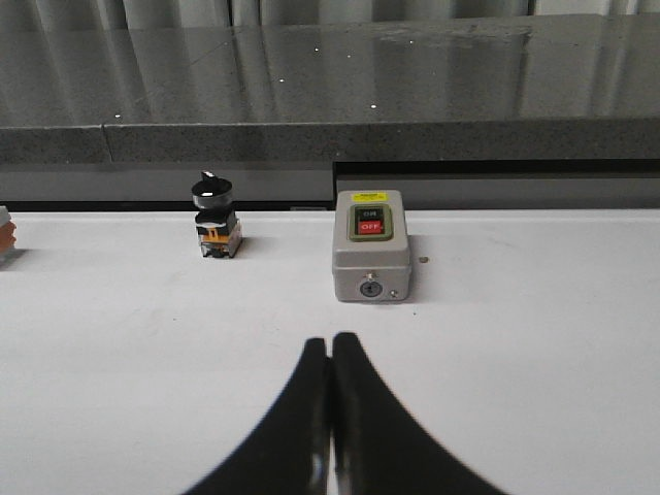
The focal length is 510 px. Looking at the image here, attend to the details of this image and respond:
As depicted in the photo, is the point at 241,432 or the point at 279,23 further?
the point at 279,23

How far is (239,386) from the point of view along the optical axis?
330 mm

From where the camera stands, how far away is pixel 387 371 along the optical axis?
0.335 metres

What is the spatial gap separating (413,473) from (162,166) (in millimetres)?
506

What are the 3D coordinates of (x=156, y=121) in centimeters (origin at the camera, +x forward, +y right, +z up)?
(50.1, -16.7, 11.2)

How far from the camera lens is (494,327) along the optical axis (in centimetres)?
36.7

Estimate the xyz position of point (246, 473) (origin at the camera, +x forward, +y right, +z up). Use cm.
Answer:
(6.4, -1.0, -3.0)

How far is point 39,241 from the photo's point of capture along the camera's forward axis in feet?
1.645

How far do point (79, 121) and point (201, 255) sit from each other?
7.57 inches

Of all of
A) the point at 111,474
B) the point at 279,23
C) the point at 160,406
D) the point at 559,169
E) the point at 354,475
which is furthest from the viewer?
the point at 279,23

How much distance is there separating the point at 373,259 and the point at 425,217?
0.154 m

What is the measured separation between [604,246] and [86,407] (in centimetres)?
42.6

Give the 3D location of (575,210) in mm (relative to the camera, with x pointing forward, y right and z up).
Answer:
(505, 246, 24)

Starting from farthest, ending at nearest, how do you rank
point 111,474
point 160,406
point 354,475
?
point 160,406 → point 111,474 → point 354,475

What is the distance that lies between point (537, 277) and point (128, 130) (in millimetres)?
395

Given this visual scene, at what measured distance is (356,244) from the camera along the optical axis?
37.9cm

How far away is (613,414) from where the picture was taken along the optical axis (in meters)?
0.298

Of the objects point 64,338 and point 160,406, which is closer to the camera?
point 160,406

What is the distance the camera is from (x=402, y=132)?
1.542ft

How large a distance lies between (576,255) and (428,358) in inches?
7.37

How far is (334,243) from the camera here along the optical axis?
1.259 feet

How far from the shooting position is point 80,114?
0.530m

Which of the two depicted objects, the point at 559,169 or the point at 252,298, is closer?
the point at 252,298
